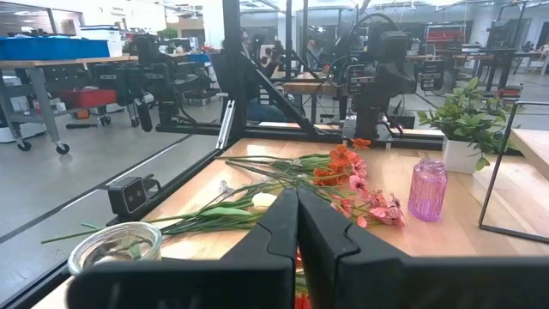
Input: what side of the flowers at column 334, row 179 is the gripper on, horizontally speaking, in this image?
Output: left
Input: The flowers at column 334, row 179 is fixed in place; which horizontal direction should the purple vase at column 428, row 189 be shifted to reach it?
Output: left
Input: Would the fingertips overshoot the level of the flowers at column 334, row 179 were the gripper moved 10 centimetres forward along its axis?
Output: No
